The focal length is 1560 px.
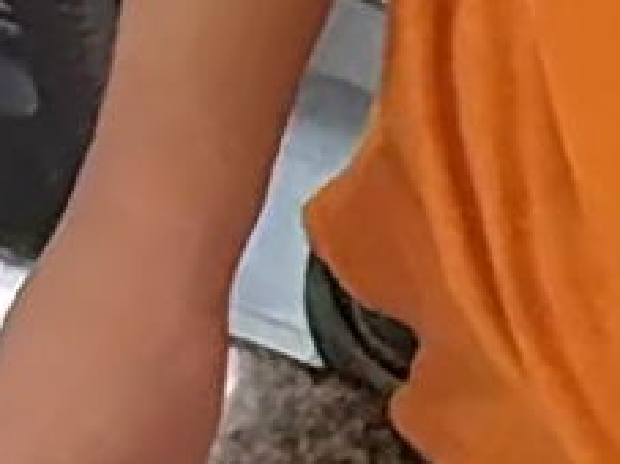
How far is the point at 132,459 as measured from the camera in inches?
16.98

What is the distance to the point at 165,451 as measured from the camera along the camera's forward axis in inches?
17.10

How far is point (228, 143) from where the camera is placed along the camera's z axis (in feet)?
1.467

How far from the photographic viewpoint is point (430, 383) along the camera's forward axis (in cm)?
53.6

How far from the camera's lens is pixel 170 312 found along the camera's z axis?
437 mm

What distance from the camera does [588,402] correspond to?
40.5 centimetres

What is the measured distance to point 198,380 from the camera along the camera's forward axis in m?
0.439

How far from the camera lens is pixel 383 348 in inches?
22.22
